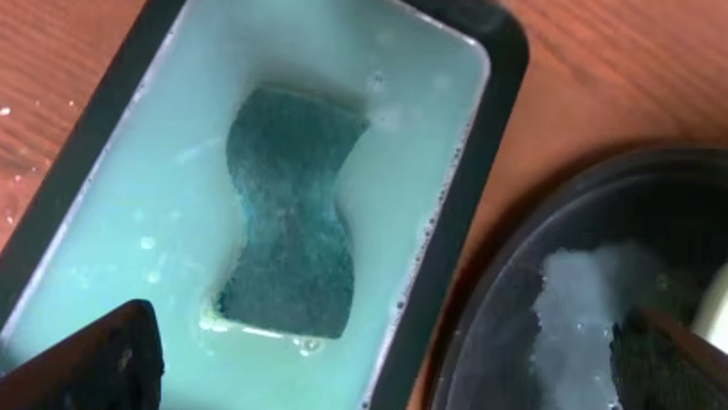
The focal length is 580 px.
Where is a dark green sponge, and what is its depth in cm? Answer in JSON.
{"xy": [296, 133], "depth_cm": 28.7}
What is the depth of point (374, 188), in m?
0.318
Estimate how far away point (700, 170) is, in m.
0.372
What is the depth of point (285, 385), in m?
0.287
